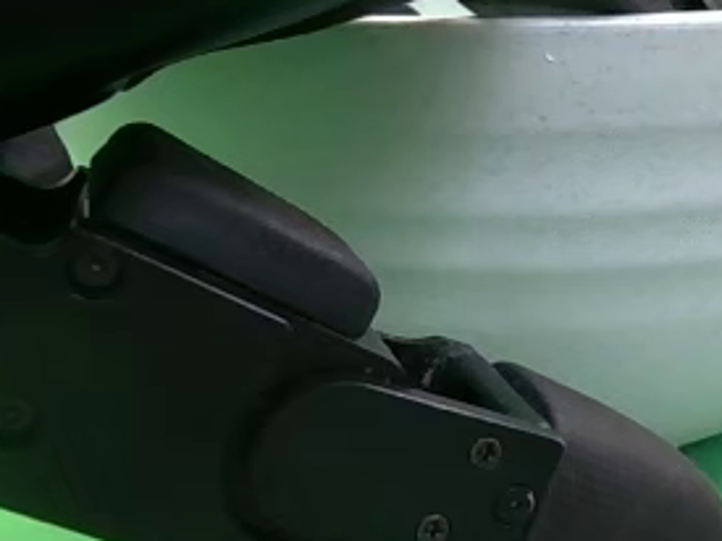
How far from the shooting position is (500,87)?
0.101 meters

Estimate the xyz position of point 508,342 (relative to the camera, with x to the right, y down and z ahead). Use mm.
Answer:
(17, 8, 116)

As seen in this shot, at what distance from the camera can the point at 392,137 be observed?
105mm

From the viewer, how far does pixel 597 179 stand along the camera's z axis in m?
0.104

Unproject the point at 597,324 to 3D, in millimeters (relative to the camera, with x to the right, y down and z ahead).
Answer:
(27, 6, 114)

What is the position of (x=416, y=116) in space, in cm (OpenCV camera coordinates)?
(0.6, -1.5, 10.3)

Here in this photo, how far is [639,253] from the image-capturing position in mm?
109

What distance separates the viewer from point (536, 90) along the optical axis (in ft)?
0.329

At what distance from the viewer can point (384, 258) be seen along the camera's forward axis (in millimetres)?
113

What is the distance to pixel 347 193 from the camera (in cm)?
11.0

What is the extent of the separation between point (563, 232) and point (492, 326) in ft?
0.047

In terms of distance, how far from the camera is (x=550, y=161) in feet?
0.339

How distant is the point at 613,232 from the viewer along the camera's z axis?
0.107 m
